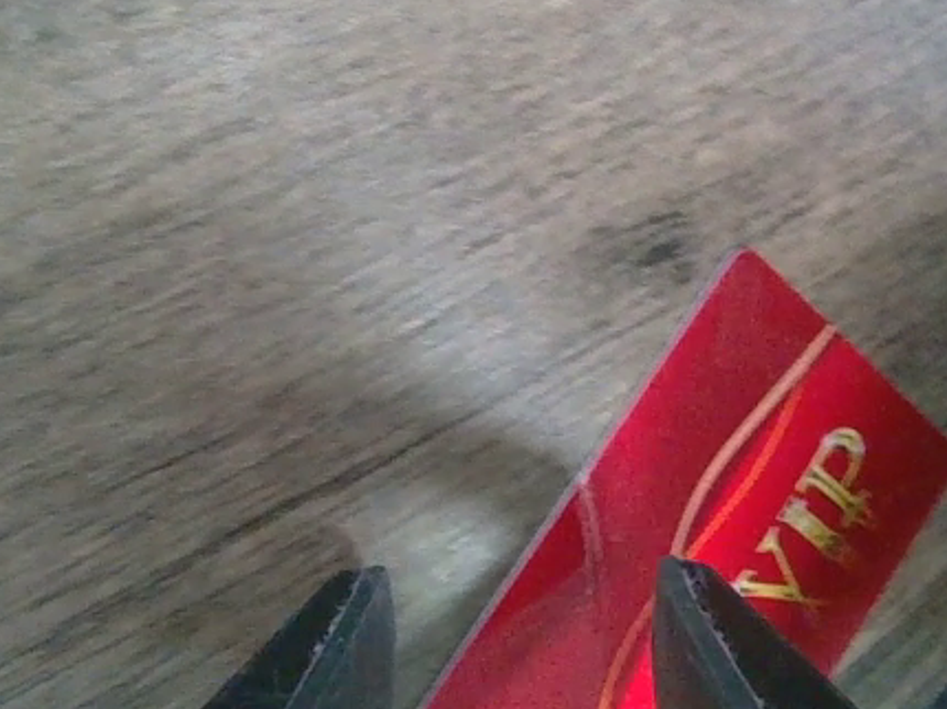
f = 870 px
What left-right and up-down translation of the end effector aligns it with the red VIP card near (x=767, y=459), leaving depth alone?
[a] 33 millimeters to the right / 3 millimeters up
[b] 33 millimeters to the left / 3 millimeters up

[a] 33 millimeters to the right / 3 millimeters up

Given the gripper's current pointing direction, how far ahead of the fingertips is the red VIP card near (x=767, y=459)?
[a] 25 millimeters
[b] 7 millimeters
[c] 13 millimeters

[a] 25 millimeters

